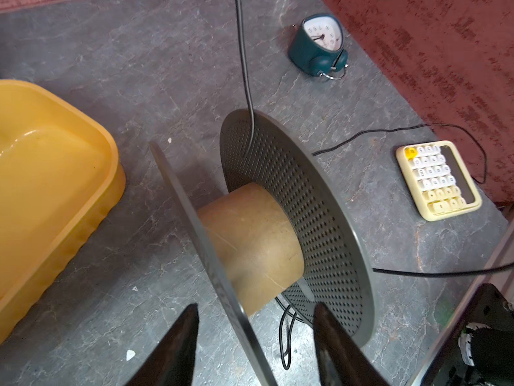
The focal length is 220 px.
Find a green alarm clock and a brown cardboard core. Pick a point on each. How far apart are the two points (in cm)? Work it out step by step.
Green alarm clock: at (316, 52), depth: about 36.6 cm
Brown cardboard core: at (250, 231), depth: about 14.7 cm
Offset across the image: about 26.6 cm
Depth offset = 36.6 - 14.7 = 21.9 cm
Distance = sqrt(offset across the image^2 + depth offset^2) = sqrt(26.6^2 + 21.9^2) = 34.5 cm
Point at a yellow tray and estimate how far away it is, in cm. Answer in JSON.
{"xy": [38, 176], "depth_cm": 25.5}
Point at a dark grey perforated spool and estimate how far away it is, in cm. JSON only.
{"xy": [278, 165], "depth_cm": 13.6}
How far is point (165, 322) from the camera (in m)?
0.242
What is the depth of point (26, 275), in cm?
17.5
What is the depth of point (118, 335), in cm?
22.9
